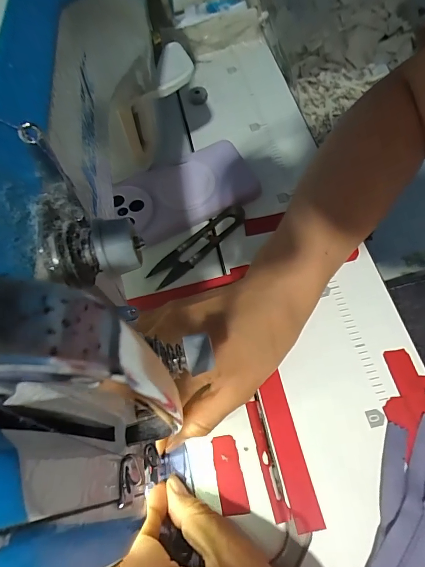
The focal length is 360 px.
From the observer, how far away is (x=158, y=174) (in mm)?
341

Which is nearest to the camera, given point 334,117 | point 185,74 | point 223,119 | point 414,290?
point 185,74

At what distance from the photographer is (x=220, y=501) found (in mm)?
230

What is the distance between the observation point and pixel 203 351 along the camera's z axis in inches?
5.65

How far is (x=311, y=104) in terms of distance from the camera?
0.81m

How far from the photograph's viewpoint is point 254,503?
0.746 ft

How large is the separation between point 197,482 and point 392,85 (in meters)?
0.36

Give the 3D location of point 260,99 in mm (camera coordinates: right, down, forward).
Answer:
(53, -202, 393)

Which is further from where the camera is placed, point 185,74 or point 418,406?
point 185,74

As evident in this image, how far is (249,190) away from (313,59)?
1619 mm

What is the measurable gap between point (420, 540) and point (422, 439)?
0.182 ft

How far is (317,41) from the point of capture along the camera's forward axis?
1.61 metres

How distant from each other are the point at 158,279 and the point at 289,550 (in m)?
0.21

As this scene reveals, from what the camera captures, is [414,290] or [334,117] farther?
[334,117]

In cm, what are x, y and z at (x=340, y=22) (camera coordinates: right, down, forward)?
(60.7, -123.5, 170.1)

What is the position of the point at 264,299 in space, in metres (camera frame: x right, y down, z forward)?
(0.032, 0.010, 0.224)

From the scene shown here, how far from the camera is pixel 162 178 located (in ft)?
1.11

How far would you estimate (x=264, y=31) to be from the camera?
44.0 centimetres

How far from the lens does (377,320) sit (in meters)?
0.27

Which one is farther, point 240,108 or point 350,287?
point 240,108

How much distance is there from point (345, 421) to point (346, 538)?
0.07m

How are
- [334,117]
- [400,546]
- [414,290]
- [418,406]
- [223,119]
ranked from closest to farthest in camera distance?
1. [400,546]
2. [418,406]
3. [223,119]
4. [414,290]
5. [334,117]

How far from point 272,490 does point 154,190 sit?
0.850 ft
